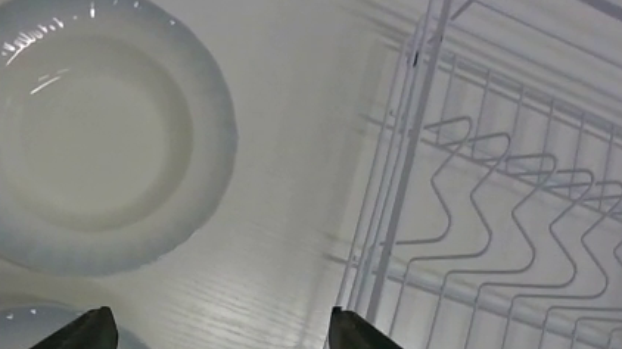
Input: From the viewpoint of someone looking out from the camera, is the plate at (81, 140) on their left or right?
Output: Left
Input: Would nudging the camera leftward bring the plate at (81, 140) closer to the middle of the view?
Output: Yes
